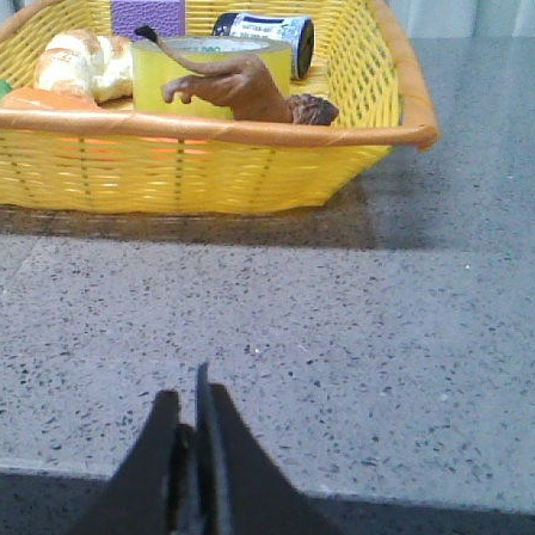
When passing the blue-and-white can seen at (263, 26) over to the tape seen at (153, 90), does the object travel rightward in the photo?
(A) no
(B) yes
(A)
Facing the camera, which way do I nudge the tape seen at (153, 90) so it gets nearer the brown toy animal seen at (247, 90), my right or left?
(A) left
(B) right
(A)
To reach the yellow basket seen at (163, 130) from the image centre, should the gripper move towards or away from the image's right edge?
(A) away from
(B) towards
(A)
